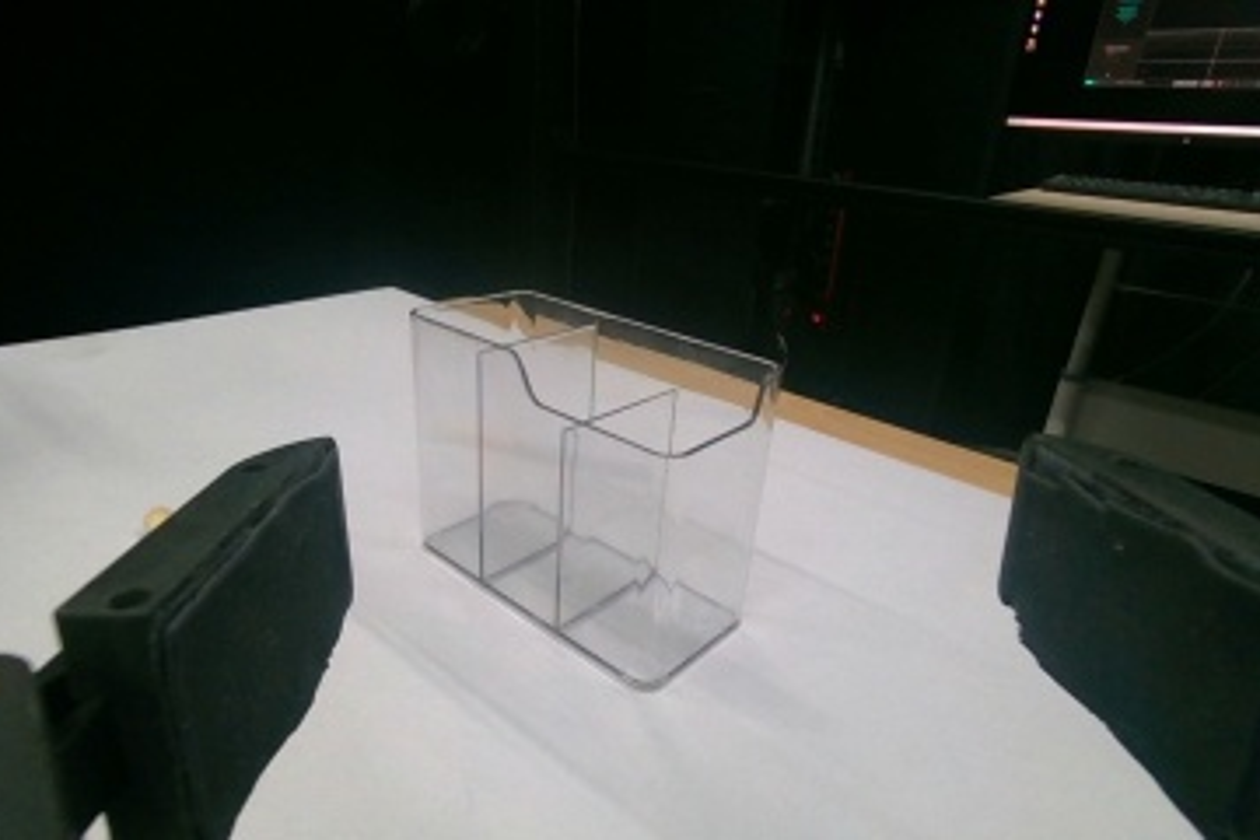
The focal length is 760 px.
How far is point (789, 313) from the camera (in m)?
2.05
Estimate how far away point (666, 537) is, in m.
0.23
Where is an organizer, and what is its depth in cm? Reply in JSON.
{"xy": [600, 481], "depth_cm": 23.4}
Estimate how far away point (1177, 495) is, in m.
0.07
